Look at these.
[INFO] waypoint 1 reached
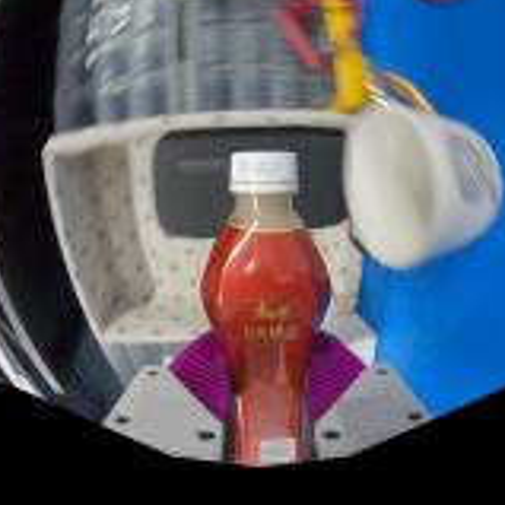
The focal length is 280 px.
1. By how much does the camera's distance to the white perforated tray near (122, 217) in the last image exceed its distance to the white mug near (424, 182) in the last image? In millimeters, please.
223 mm
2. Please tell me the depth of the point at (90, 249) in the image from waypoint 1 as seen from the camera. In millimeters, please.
303 mm
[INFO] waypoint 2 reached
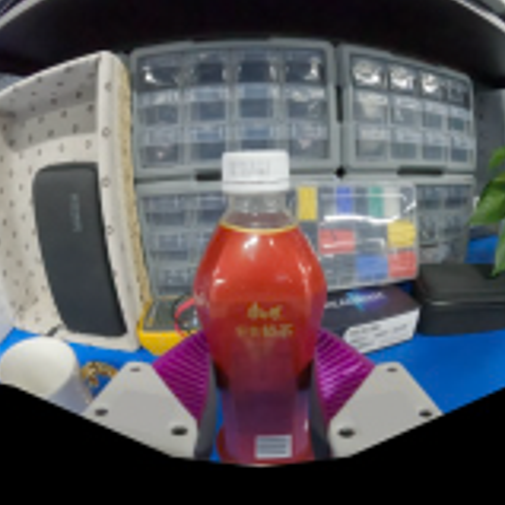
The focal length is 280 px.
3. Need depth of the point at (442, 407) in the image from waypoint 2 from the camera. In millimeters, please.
184 mm
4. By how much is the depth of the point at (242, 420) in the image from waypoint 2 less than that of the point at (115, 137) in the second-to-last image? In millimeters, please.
98 mm
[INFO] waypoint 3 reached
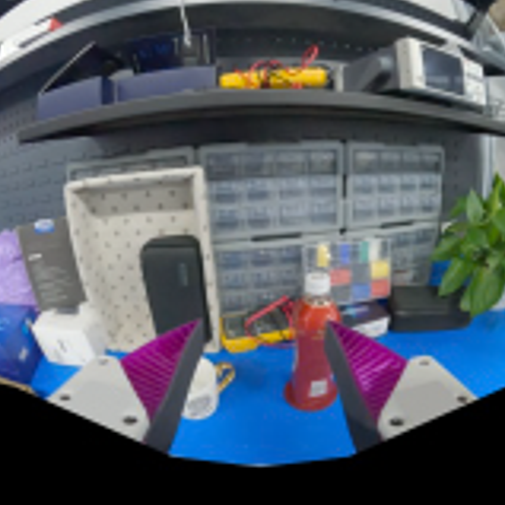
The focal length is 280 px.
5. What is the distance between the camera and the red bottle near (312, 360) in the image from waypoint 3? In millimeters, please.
337 mm
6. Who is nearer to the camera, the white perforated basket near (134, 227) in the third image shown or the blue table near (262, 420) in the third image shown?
The blue table
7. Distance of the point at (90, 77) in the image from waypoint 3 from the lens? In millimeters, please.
403 mm
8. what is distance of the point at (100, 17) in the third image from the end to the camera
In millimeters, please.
220 mm
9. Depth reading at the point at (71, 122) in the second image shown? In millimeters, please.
285 mm
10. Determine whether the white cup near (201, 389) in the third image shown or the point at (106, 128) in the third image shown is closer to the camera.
The white cup near (201, 389) in the third image shown
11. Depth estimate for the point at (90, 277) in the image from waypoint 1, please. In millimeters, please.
300 mm
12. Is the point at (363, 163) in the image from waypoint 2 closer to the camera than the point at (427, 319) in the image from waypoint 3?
Yes
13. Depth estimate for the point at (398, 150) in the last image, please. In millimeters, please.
507 mm
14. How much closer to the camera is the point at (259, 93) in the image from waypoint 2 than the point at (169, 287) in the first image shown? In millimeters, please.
73 mm
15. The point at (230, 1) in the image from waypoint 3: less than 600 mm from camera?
Yes
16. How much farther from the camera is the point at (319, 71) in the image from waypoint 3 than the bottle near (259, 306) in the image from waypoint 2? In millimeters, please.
256 mm
